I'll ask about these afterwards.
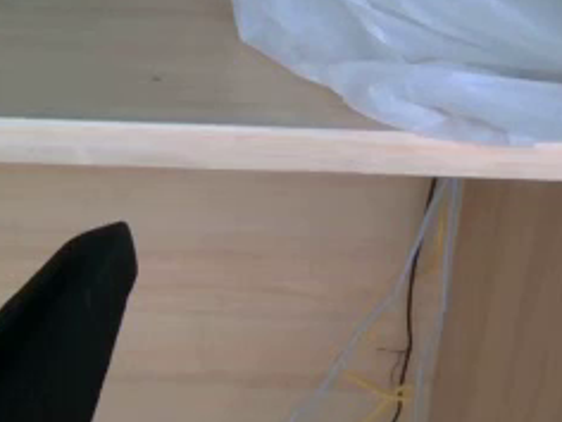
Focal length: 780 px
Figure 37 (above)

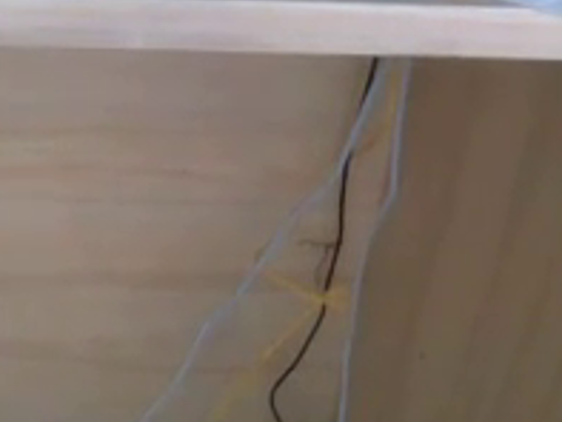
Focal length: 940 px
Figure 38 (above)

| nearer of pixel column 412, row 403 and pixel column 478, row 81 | pixel column 478, row 81 |
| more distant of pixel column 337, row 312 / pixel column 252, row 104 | pixel column 337, row 312 |
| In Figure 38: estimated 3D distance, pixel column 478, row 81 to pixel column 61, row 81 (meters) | 0.375 |
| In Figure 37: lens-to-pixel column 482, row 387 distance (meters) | 0.734 |
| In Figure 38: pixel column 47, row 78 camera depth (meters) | 0.829 |
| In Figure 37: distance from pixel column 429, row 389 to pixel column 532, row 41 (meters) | 0.791 |
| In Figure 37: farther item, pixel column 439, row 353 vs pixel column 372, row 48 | pixel column 439, row 353 |
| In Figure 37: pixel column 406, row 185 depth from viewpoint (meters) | 0.841 |
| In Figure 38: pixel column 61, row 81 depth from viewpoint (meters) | 0.834 |
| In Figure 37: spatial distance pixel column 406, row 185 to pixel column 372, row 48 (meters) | 0.535 |
